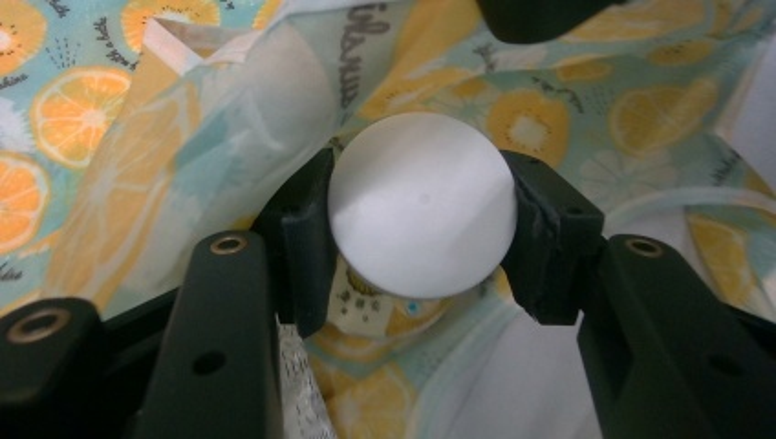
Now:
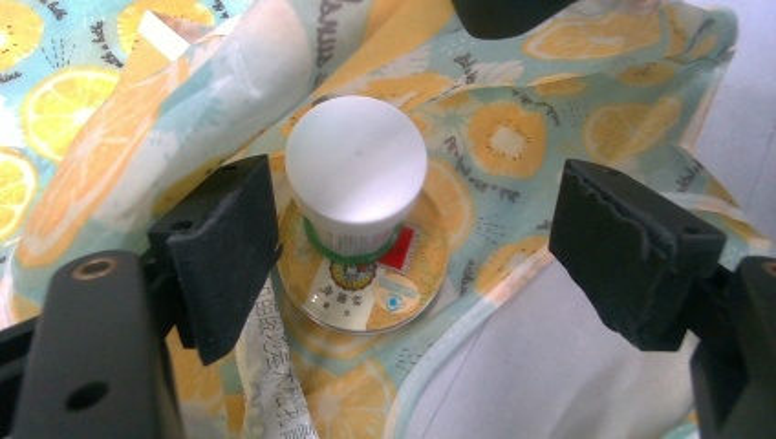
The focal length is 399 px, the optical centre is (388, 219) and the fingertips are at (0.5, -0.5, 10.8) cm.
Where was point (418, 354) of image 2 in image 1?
[438, 358]
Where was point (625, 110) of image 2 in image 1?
[654, 94]
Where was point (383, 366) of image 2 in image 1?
[403, 371]
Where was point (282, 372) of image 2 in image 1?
[302, 379]
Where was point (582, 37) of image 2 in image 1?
[616, 22]
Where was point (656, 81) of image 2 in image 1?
[690, 59]
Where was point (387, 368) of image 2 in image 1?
[406, 373]
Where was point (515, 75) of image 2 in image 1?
[537, 59]
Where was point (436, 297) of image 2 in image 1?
[455, 301]
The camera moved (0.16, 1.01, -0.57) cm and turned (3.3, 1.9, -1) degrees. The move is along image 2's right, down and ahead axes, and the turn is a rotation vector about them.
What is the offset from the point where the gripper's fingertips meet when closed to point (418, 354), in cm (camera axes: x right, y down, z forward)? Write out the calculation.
Same point in image 1: (438, 358)
Lens distortion: small
With the camera's turn undone = (438, 358) rotated by (-3.3, -1.9, 1) degrees = (423, 385)
Parallax in y = 385 - 354 = 31 px
Pixels from centre = 385 - 219 = 166 px
Depth = (focal length * move down - pixels from centre * move ahead) / parallax = (399 * 1.01 - 166 * (-0.57)) / 31 = (402.99 - (-94.62)) / 31 = 497.61 / 31 = 16.1 cm
Right of the camera = (x - centre x) * depth / focal length = (418 - 388) * 16.1 / 399 = 1.2 cm
Down from the camera = (y - centre y) * depth / focal length = (354 - 219) * 16.1 / 399 = 5.4 cm
Offset = (right, down, depth) - fingertips = (1.2, 5.4, 16.1) - (0.5, -0.5, 10.8) = (0.7, 5.9, 5.3) cm
Would closing now pinch that exact spot? no
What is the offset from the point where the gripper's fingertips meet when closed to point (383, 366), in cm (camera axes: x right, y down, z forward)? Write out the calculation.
Same point in image 1: (403, 371)
Lens distortion: small
With the camera's turn undone = (403, 371) rotated by (-3.3, -1.9, 1) degrees = (387, 398)
Parallax in y = 398 - 366 = 32 px
Pixels from centre = 398 - 219 = 179 px
Depth = (focal length * move down - pixels from centre * move ahead) / parallax = (399 * 1.01 - 179 * (-0.57)) / 32 = (402.99 - (-102.03)) / 32 = 505.02 / 32 = 15.8 cm
Right of the camera = (x - centre x) * depth / focal length = (383 - 388) * 15.8 / 399 = -0.2 cm
Down from the camera = (y - centre y) * depth / focal length = (366 - 219) * 15.8 / 399 = 5.8 cm
Offset = (right, down, depth) - fingertips = (-0.2, 5.8, 15.8) - (0.5, -0.5, 10.8) = (-0.7, 6.3, 5.0) cm
Would closing now pinch that exact spot? no
